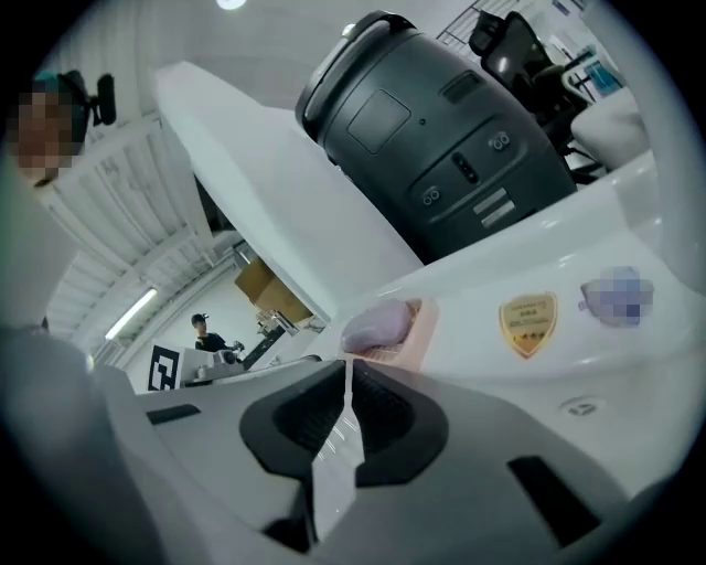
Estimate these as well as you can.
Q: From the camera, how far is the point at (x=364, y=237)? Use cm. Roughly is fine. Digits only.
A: 39
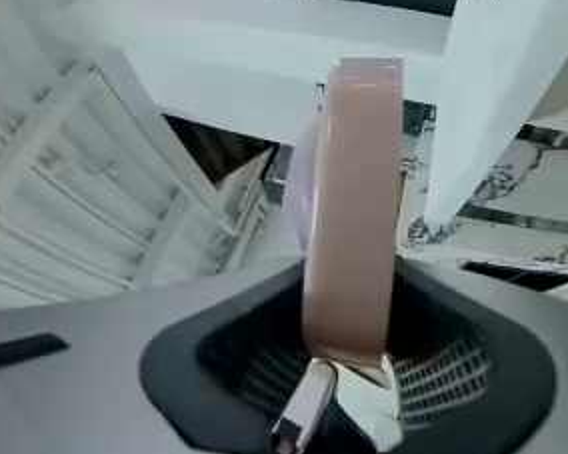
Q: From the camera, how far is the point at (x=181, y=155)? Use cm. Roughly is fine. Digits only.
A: 278
